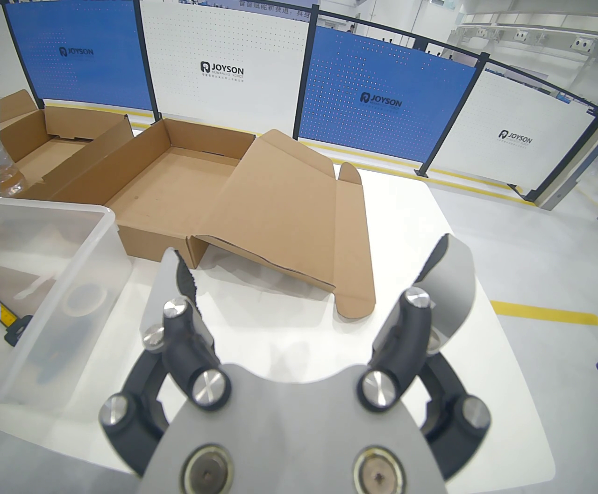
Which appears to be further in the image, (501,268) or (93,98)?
(93,98)

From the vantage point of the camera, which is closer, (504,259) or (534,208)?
(504,259)

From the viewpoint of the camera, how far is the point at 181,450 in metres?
0.048

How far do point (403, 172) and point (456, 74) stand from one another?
91.6cm

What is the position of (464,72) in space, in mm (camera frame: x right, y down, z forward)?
(1406, -1401, 1783)

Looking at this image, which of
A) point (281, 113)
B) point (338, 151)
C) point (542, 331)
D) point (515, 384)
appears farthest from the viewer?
point (338, 151)

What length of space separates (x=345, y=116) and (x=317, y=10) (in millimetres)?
841

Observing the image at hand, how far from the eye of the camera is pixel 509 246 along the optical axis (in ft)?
5.680

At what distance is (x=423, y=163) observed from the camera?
7.833 feet

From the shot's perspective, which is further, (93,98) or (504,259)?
(93,98)

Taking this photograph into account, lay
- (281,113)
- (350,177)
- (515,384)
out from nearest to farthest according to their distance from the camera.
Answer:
(515,384), (350,177), (281,113)

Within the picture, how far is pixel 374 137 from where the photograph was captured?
2.270m

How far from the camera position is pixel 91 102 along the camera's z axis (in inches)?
88.67

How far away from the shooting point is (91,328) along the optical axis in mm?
224

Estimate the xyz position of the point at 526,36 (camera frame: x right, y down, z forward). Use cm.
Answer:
(263.3, -231.5, 221.4)

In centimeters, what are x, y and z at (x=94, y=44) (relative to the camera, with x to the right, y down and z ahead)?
(-190.2, -180.1, 184.5)

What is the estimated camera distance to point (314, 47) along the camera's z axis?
71.08 inches

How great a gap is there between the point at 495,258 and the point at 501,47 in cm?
267.8

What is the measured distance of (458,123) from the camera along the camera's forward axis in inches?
80.94

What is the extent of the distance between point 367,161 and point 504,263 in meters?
1.488

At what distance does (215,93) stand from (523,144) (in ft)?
10.154

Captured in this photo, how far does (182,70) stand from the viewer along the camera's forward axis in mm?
1998

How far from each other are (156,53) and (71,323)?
2.678m
